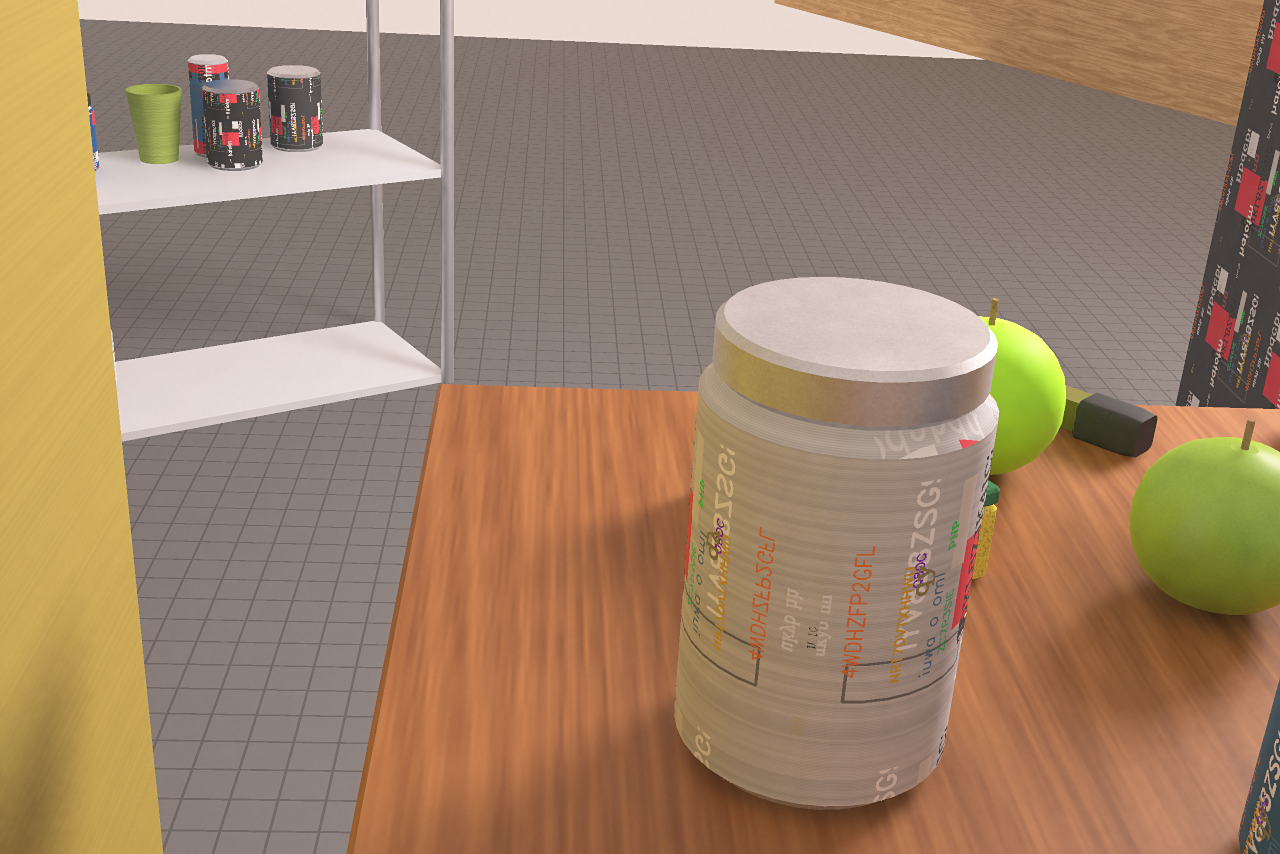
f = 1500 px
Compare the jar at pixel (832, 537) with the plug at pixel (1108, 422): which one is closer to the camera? The jar
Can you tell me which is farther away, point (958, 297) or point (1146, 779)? Point (958, 297)
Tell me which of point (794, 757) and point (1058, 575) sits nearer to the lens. Point (794, 757)
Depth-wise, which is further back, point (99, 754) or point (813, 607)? Point (99, 754)
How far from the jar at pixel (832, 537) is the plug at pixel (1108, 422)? 0.291 m
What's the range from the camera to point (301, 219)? 2.931 m
